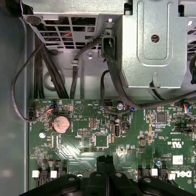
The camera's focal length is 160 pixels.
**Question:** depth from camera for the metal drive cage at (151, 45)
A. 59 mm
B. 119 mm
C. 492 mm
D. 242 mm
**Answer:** B. 119 mm

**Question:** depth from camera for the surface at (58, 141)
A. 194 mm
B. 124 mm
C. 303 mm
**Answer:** A. 194 mm

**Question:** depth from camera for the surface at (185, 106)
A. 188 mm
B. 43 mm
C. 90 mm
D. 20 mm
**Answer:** A. 188 mm

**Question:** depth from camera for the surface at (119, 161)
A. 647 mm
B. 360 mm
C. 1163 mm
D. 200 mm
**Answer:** D. 200 mm

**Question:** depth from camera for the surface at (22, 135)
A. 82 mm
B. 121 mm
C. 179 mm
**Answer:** C. 179 mm

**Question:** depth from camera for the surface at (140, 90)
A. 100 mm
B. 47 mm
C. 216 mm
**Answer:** C. 216 mm

